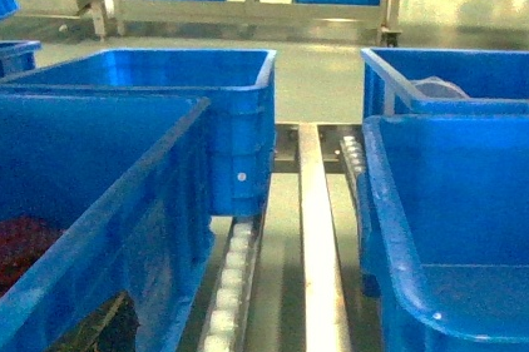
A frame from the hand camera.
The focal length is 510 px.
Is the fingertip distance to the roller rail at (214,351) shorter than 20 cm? Nope.
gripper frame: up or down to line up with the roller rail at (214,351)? Down.
